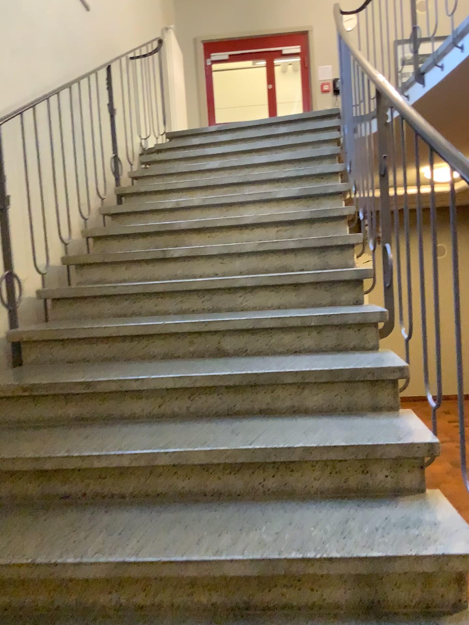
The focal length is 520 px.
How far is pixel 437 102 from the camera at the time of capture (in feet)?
12.1

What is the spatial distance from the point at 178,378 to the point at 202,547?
0.72 m

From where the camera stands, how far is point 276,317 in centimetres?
218

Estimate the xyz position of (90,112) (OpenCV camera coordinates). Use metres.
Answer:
(-0.93, -1.26, 3.40)

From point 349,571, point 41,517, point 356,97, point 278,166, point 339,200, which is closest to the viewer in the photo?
point 349,571

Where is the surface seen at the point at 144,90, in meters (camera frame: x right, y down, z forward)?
(-0.79, -1.91, 4.61)

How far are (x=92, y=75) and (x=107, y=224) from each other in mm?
1039

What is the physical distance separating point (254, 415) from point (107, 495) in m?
0.56

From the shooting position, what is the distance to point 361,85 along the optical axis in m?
2.52

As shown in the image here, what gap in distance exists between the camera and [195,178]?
379cm

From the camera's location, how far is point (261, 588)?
130 centimetres

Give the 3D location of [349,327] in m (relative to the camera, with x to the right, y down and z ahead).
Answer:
(0.48, 0.09, 2.13)

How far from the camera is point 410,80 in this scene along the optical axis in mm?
3742

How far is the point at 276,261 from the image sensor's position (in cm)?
263

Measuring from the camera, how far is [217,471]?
5.22 feet

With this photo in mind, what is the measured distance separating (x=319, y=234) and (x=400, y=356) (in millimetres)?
1132

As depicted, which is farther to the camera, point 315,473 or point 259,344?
point 259,344

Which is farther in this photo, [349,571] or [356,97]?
[356,97]

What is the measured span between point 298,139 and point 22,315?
262 centimetres

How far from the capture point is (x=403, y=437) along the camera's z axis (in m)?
1.55

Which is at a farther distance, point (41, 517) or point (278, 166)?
point (278, 166)

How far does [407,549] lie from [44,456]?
109cm

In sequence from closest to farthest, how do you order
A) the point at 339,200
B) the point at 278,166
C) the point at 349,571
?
the point at 349,571 → the point at 339,200 → the point at 278,166
